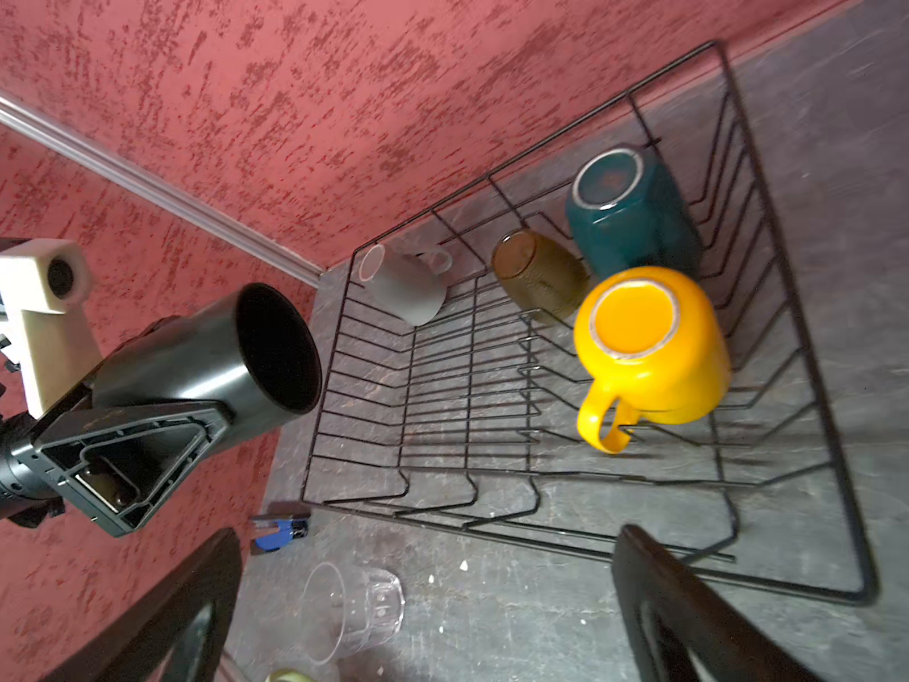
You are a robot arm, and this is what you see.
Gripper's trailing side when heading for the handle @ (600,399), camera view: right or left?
left
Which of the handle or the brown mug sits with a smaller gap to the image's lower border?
the handle
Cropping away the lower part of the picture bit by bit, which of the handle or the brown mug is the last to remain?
the brown mug
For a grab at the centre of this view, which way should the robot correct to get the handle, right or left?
right
